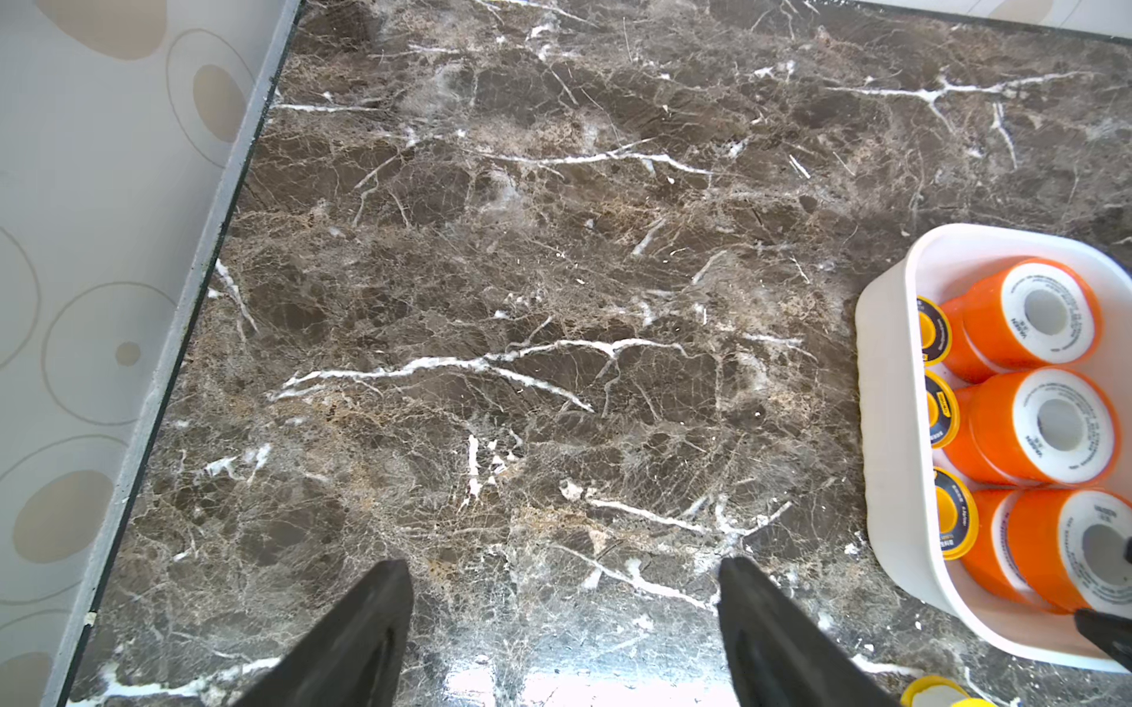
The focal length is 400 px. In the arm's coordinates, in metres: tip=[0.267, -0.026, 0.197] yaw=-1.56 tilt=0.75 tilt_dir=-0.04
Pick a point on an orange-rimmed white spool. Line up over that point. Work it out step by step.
Orange-rimmed white spool: pixel (1032, 310)
Where the gripper would land: (550, 508)
Gap right in the image: about 0.334 m
Gap up in the image: about 0.123 m
Image right, in the arm's axes = (cos(yaw), sin(yaw)) = (cos(-1.56), sin(-1.56)) = (0.011, -1.000)
Image up, in the arm's axes = (-sin(yaw), cos(yaw)) = (1.000, 0.011)
Move = gap right * image right + gap up * image up = 0.334 * (0.011, -1.000) + 0.123 * (1.000, 0.011) = (0.127, -0.333) m
Goal = tip + move = (0.267, -0.026) + (0.127, -0.333) = (0.394, -0.359) m
Length of the move = sqrt(0.127^2 + (-0.333)^2) = 0.356 m
Lined up before moving (within 0.02 m)? 0.356 >= 0.02, so no
